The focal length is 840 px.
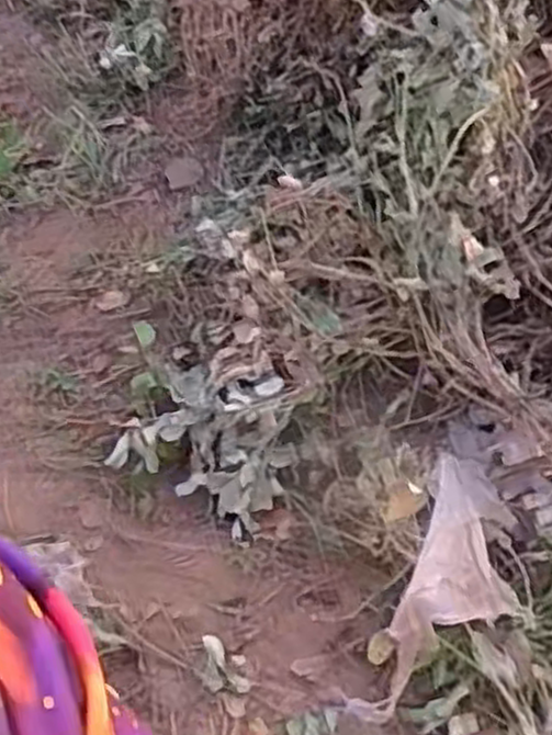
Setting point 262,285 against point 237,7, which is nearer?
point 262,285

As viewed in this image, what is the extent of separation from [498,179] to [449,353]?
181mm

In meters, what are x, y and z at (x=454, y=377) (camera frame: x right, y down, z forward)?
(0.184, 0.010, 0.869)

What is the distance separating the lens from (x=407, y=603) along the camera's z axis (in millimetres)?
722

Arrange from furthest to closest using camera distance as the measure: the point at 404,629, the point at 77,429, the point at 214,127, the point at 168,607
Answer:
the point at 214,127 > the point at 77,429 > the point at 168,607 > the point at 404,629

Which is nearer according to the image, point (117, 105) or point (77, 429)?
point (77, 429)

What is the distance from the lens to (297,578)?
851mm

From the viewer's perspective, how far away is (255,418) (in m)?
0.86

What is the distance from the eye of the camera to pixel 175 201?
1182 mm

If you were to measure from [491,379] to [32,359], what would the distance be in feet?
1.90

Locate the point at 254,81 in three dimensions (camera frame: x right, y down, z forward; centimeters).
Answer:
(-3.2, -41.3, 118.7)

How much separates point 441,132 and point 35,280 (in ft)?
1.91

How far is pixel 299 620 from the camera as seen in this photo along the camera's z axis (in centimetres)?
82.4

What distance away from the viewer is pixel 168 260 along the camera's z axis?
3.440 ft

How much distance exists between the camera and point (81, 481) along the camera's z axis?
0.93 metres

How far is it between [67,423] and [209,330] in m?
0.20

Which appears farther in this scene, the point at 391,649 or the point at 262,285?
the point at 262,285

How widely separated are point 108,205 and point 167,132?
15.8 centimetres

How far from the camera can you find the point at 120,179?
47.94 inches

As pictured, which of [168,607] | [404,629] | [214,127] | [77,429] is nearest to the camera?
[404,629]

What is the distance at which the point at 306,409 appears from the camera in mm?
892

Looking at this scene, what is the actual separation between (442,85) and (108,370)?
0.51 m

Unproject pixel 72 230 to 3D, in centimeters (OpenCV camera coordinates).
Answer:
(-28.9, -19.4, 117.8)
